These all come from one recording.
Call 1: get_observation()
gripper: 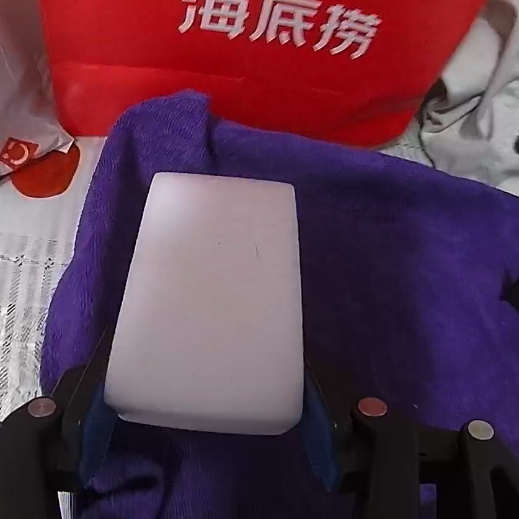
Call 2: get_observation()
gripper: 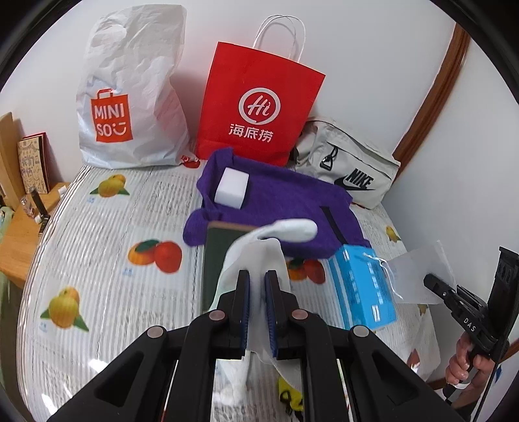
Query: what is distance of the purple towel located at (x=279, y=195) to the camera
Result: 433 mm
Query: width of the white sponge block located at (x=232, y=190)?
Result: 51 mm
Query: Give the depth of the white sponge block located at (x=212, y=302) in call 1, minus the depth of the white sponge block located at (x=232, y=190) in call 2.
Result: -248 mm
